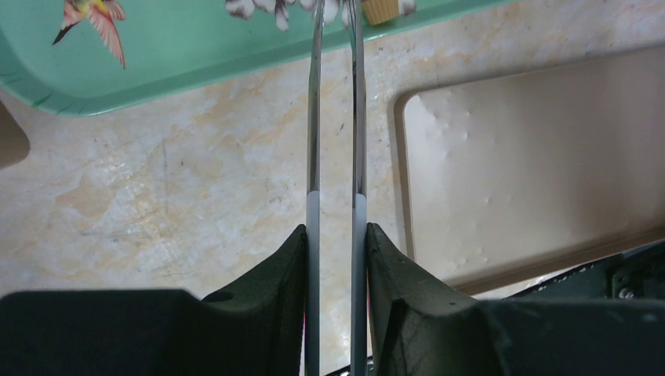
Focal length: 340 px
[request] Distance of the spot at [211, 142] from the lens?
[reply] about 247 mm
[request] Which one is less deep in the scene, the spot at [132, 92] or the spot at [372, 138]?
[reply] the spot at [132, 92]
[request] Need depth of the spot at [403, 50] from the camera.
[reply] about 257 mm
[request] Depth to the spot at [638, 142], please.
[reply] about 333 mm
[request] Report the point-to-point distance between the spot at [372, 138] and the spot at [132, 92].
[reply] about 172 mm
